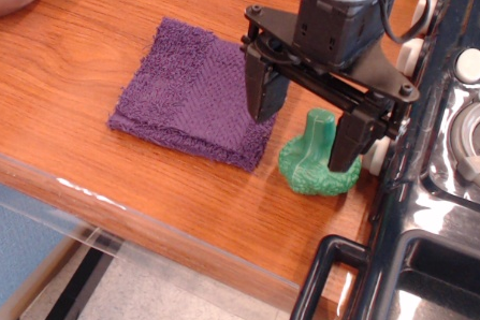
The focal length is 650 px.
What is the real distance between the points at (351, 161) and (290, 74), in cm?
5.6
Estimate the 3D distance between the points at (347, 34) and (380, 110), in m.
0.04
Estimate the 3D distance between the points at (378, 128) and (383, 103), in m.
0.01
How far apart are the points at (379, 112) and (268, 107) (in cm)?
7.9
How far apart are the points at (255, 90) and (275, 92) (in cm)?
1.7
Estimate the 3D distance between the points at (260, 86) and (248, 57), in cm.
1.8
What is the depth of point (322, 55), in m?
0.33
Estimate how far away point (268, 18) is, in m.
0.36
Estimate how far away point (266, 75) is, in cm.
36.3
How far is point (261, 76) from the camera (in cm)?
36.2
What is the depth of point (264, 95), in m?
0.37
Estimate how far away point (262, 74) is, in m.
0.36
